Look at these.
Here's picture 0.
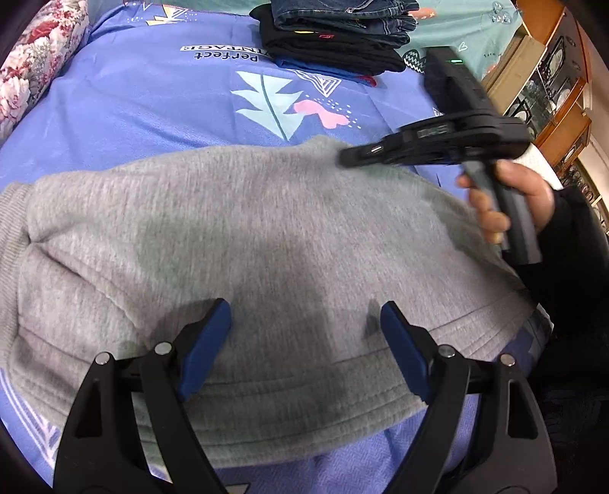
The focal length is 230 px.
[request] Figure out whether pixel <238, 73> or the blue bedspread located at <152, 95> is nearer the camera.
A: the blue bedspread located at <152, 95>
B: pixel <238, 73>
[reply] A
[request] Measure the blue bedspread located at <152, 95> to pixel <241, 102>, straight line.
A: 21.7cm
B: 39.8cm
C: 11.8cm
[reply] C
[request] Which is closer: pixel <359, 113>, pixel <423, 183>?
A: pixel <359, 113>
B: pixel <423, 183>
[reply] B
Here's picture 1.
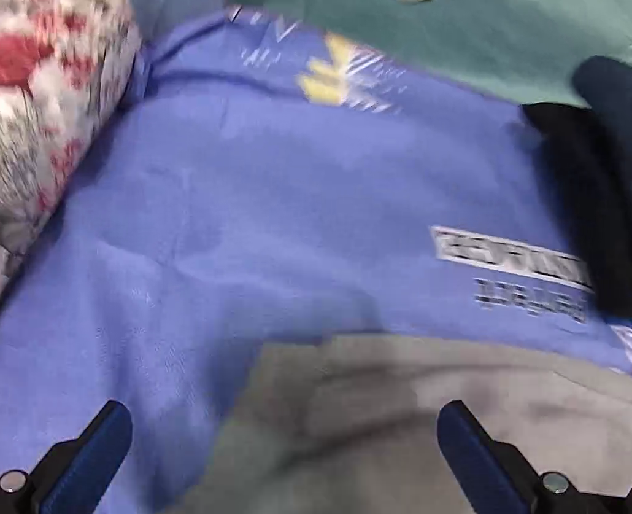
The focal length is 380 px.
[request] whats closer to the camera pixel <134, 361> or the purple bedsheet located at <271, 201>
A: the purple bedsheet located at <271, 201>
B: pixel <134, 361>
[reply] B
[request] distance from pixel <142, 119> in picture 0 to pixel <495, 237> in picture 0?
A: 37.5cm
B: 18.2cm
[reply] A
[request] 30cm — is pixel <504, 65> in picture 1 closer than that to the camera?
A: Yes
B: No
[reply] B
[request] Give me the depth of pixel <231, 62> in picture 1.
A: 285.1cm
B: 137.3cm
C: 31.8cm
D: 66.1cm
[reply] C
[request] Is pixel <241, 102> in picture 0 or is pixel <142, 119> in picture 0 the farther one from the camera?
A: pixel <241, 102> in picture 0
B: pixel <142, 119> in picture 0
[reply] A
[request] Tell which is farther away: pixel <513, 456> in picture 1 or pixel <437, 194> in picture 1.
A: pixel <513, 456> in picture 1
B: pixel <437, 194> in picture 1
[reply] B
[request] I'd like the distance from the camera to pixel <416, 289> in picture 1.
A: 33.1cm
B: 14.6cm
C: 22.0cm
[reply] C
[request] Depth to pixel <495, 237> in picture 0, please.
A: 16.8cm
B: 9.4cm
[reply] A
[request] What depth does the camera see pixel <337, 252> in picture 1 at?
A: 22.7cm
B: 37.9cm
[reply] A
